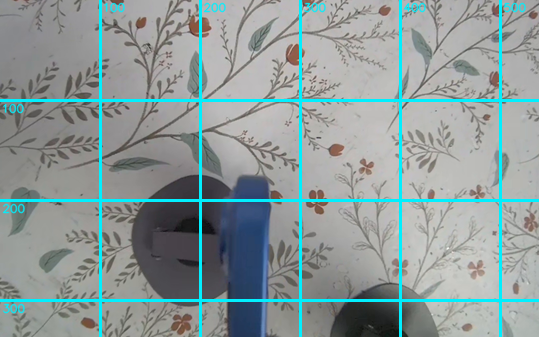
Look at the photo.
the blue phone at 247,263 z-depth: 6.5 cm
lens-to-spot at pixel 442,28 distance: 27.6 cm
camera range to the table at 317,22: 26.0 cm
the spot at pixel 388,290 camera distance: 26.0 cm
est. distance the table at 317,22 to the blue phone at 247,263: 23.3 cm
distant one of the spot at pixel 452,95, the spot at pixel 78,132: the spot at pixel 452,95
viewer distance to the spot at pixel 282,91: 25.4 cm
